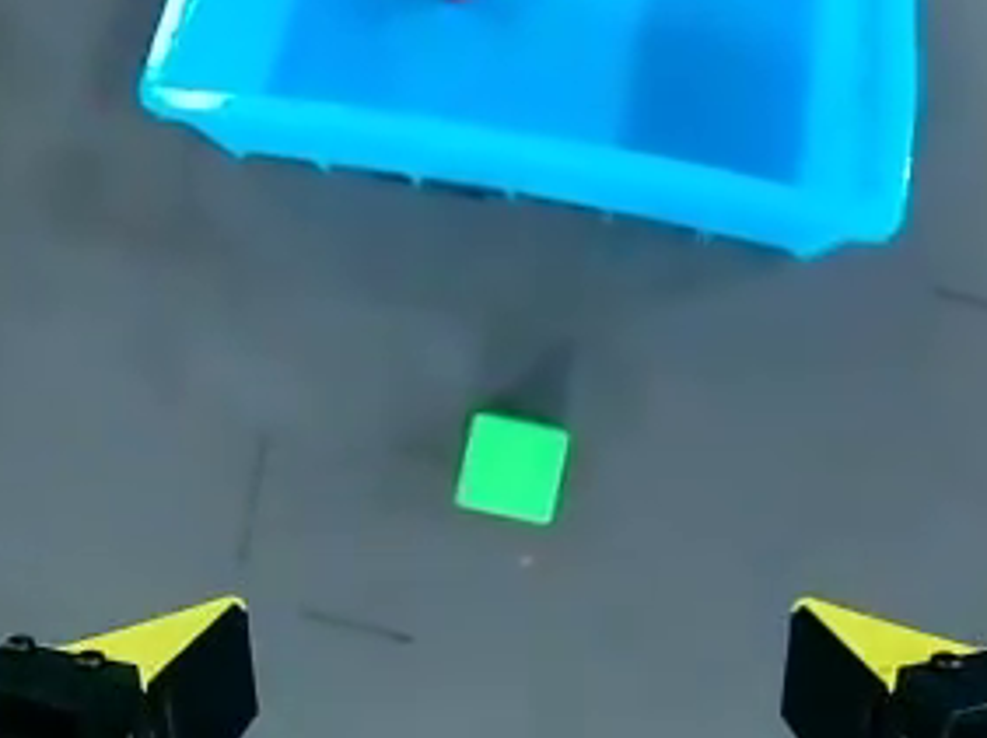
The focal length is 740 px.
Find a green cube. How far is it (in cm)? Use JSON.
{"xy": [516, 466], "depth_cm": 22.5}
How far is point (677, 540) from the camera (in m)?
0.252
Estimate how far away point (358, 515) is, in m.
0.253
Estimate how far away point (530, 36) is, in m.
0.258
